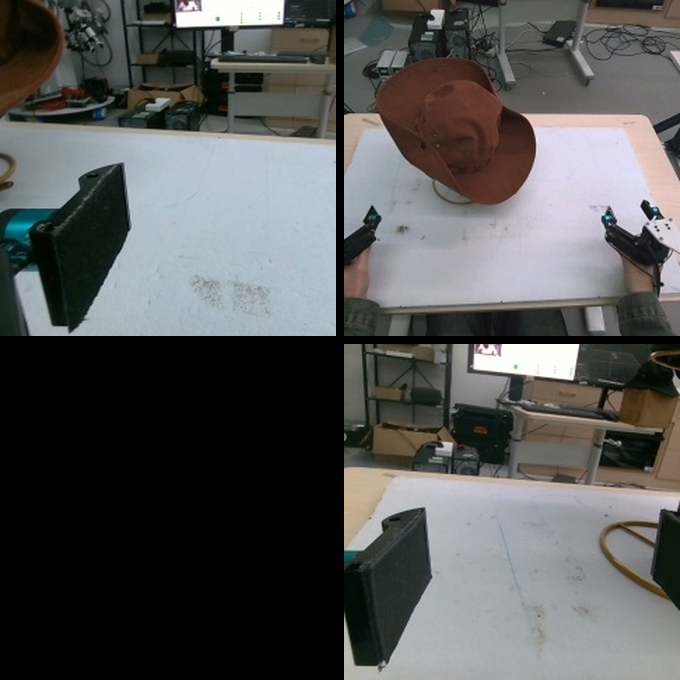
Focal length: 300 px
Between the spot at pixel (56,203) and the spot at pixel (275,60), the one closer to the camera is the spot at pixel (56,203).
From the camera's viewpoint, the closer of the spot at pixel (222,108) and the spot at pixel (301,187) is the spot at pixel (301,187).
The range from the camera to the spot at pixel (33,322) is 0.19 m.
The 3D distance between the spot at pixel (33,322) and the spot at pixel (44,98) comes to 2.76 m.
